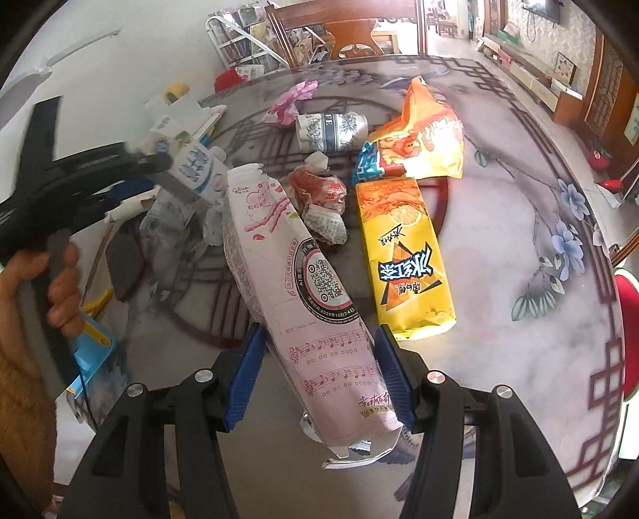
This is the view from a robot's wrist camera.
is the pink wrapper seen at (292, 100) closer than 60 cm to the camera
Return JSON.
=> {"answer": true}
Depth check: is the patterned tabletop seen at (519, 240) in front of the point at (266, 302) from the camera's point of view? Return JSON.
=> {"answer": false}
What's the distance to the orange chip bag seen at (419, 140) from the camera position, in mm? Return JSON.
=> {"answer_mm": 195}
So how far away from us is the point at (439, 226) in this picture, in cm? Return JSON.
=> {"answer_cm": 21.2}
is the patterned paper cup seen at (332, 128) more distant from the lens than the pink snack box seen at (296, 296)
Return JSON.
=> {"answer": true}
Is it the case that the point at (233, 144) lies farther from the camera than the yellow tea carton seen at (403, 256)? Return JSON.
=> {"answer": true}
